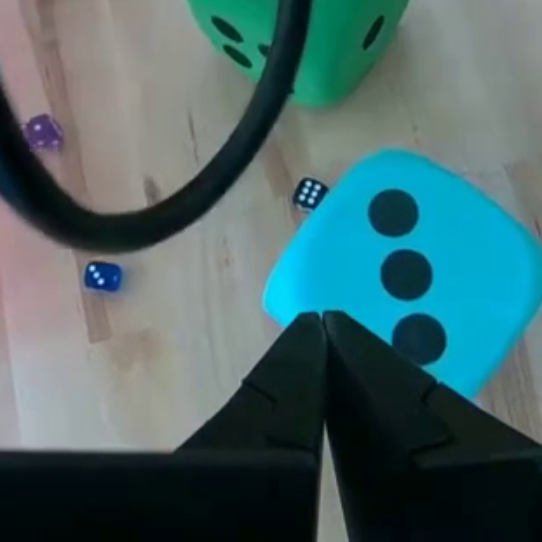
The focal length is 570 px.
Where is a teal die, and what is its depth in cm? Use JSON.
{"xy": [408, 271], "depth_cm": 18.7}
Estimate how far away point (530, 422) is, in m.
0.24
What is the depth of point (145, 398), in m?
0.27
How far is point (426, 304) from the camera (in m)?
0.18
